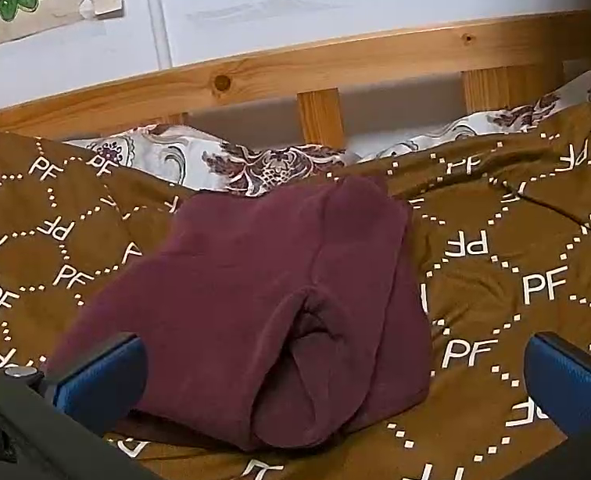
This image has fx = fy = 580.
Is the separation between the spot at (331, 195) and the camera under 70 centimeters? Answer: yes
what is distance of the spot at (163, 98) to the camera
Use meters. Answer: 0.697 meters
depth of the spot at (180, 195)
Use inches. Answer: 24.2 inches
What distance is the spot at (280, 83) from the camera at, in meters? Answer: 0.666 meters
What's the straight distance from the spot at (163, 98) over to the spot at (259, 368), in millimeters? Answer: 479 millimeters
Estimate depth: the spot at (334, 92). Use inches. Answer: 26.1 inches
